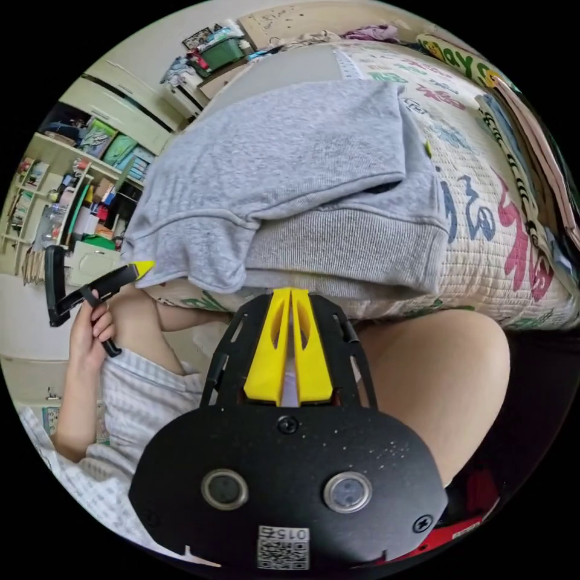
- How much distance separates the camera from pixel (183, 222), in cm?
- 19.7 cm
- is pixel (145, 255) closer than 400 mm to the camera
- yes
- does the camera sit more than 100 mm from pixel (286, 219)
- yes
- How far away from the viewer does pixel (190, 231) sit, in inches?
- 7.8 in
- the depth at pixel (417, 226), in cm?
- 14.0 cm
